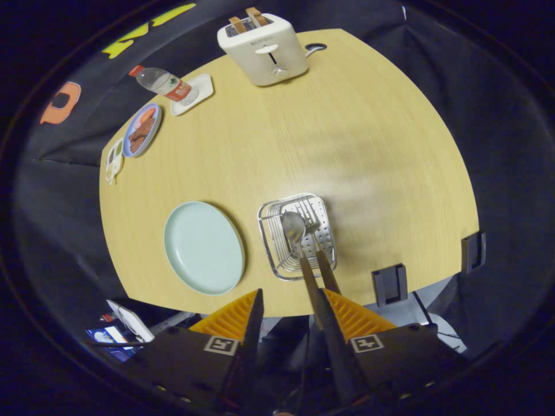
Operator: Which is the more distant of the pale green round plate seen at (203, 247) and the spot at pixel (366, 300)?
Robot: The pale green round plate seen at (203, 247)
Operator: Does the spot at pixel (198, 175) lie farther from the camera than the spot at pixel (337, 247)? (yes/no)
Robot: Yes
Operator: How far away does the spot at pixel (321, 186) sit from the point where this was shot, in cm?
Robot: 28.1 cm
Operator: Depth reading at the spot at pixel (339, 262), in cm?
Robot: 26.7 cm
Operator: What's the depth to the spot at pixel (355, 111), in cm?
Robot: 26.7 cm
